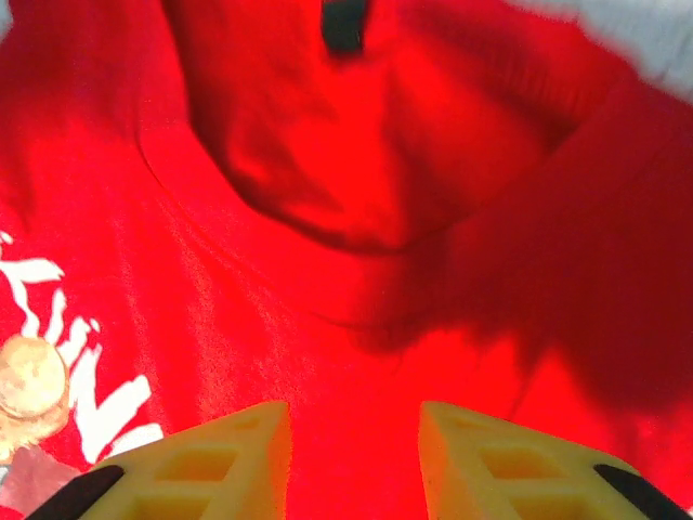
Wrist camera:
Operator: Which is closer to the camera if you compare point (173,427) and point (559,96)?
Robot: point (559,96)
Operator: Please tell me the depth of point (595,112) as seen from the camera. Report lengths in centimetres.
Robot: approximately 11.5 cm
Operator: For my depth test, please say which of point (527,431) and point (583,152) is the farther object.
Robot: point (583,152)
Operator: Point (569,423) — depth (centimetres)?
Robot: approximately 12.6 cm
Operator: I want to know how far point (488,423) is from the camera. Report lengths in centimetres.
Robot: approximately 7.7 cm
